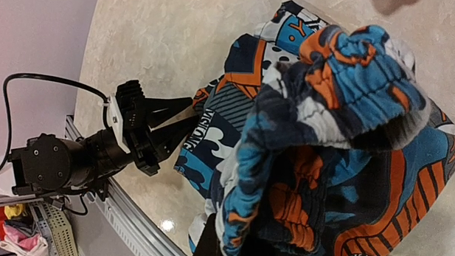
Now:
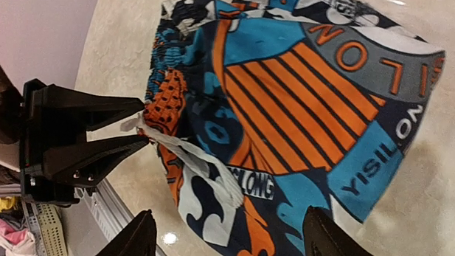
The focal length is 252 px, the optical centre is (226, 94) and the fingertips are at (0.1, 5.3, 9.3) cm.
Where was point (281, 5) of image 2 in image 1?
[289, 41]
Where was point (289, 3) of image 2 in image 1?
[297, 40]
